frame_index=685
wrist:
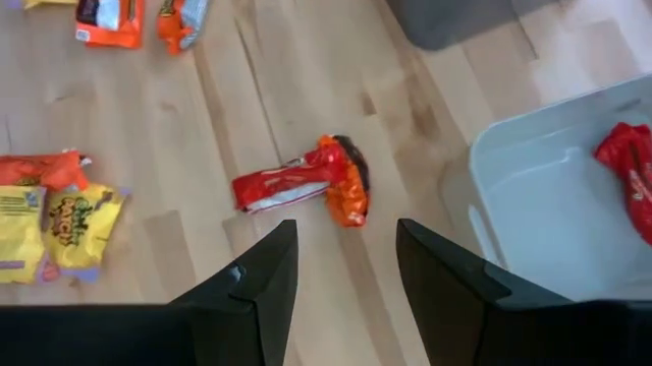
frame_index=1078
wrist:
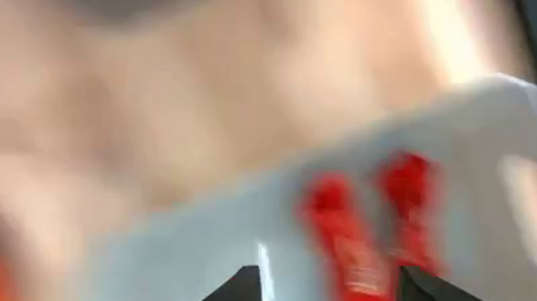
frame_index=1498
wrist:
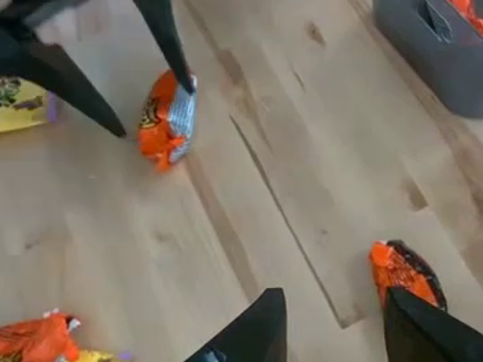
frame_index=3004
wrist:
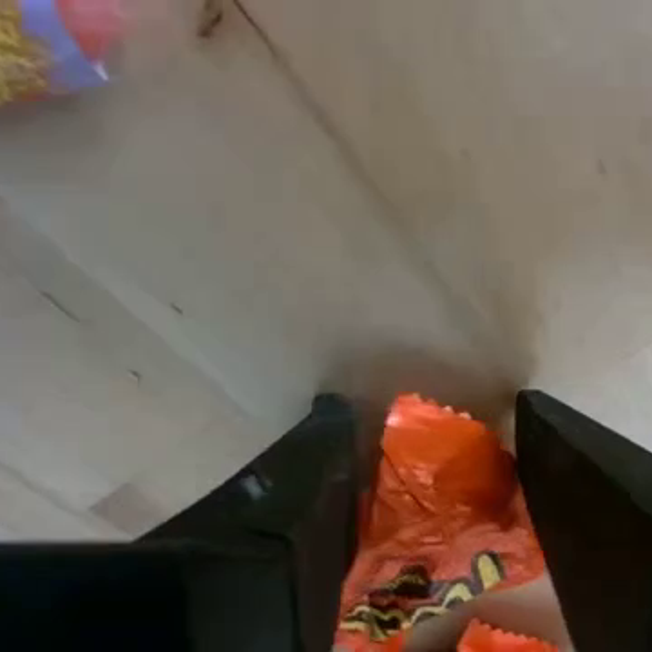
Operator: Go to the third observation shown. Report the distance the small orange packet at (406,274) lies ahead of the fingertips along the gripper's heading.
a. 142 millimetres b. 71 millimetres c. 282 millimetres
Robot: a
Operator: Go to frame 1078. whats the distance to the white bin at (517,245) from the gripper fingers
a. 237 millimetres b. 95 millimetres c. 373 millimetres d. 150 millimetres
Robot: d
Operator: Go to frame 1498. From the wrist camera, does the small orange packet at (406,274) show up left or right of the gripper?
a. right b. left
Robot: a
